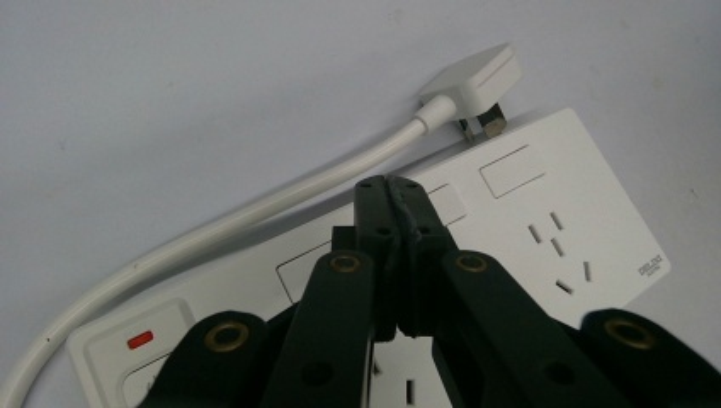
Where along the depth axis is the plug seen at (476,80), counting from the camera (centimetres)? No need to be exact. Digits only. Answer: 15
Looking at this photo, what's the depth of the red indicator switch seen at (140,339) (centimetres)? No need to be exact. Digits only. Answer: 11
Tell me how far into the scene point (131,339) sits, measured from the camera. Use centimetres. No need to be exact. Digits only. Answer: 11
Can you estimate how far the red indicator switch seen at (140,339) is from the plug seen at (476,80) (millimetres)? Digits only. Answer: 148
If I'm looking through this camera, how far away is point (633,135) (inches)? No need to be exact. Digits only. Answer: 8
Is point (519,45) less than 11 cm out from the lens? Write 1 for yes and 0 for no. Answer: 0
